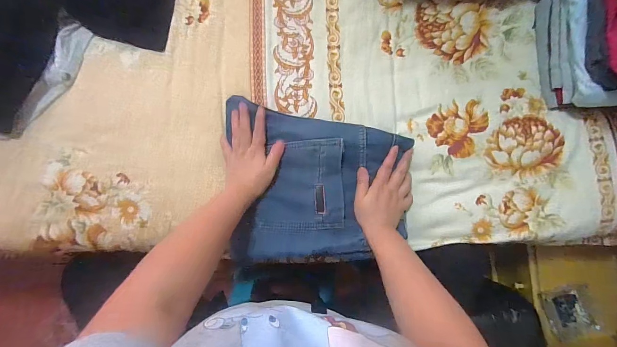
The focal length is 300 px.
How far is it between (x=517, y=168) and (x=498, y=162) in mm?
36

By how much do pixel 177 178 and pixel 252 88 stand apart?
20.7 cm

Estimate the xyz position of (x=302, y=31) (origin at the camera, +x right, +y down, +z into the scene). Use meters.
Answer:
(-0.012, -0.267, 0.563)

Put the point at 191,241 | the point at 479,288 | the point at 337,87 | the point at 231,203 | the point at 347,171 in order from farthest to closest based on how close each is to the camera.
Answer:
the point at 479,288
the point at 337,87
the point at 347,171
the point at 231,203
the point at 191,241

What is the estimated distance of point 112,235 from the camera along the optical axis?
509 mm

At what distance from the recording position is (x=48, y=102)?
1.700 feet

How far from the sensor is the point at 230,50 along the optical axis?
21.89 inches

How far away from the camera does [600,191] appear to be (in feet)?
1.763

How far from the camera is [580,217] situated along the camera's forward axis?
1.776ft

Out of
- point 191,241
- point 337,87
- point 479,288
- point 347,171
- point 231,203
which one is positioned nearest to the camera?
point 191,241

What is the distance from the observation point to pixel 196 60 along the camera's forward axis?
21.85 inches

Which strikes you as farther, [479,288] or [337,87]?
[479,288]

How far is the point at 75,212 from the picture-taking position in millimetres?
503

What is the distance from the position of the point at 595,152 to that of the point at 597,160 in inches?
0.56

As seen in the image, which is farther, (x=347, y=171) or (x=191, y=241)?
(x=347, y=171)

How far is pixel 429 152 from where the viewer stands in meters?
0.548

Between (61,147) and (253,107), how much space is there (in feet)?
1.107

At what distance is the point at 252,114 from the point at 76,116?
30.7cm

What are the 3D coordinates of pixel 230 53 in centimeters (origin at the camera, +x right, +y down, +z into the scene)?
(-14.4, -22.3, 55.4)

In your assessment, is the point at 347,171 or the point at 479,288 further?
the point at 479,288

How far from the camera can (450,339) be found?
0.314 metres

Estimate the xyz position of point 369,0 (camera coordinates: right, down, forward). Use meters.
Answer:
(0.118, -0.335, 0.578)

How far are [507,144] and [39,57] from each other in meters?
0.839
